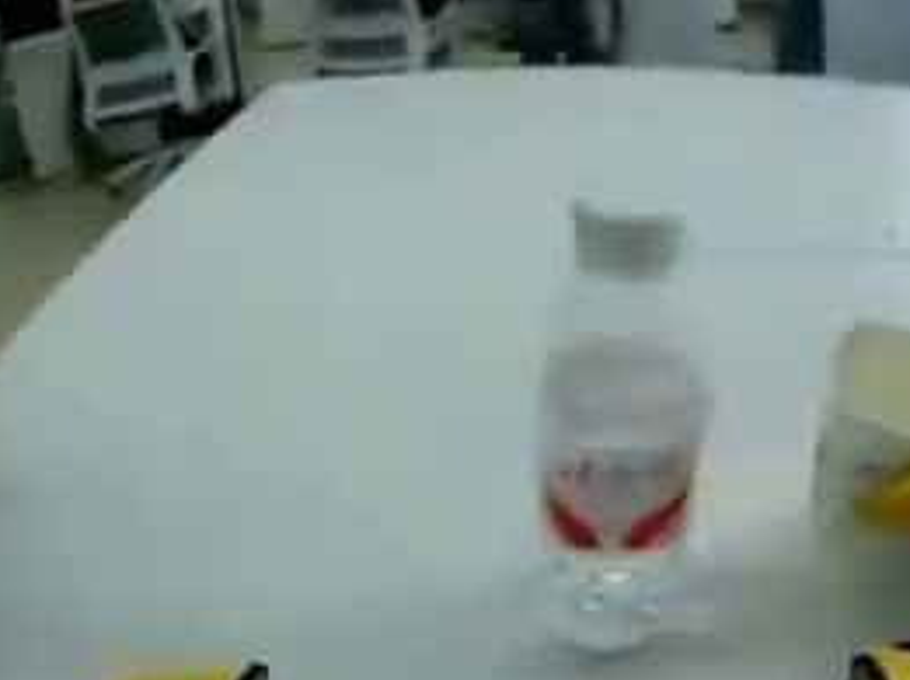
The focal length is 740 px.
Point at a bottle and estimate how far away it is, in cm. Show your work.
Pixel: (622, 392)
Endpoints: (540, 418), (698, 443)
Size in the image = √((698 - 540)² + (443 - 418)²) = 160 px
True size ≈ 4.8 cm
Distance = focal length × true size / size in the image = 740 × 4.8 / 160 = 22.2 cm
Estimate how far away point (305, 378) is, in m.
0.43
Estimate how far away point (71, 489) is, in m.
0.34
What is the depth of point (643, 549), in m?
0.24
